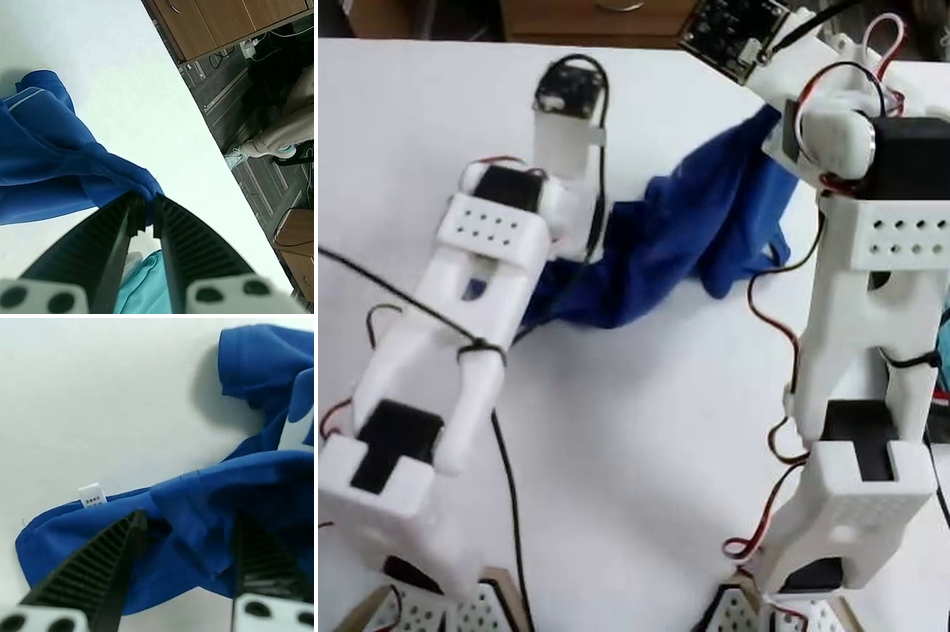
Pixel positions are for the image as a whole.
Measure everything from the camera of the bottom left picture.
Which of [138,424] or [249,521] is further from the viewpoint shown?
[138,424]

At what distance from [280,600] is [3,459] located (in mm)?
196

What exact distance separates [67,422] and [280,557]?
0.166 metres

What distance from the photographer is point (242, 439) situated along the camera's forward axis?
21.0 centimetres

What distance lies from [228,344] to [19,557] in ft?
0.631

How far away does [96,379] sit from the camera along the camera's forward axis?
0.693 ft

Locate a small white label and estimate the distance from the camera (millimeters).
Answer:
(92, 494), 205 millimeters

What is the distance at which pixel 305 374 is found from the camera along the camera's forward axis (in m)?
0.143

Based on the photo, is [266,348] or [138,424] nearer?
[266,348]

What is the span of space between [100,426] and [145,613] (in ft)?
0.438

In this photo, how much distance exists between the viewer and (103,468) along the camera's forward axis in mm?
209

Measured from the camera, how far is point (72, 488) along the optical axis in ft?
0.682

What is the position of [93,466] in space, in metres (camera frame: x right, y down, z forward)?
(-0.045, -0.006, 0.209)

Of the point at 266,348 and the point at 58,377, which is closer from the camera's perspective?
the point at 266,348

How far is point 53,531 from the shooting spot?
0.181 meters

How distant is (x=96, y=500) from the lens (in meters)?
0.205

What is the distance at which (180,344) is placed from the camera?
21.3 cm

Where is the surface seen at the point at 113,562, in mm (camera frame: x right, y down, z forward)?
(-15, 30, 102)
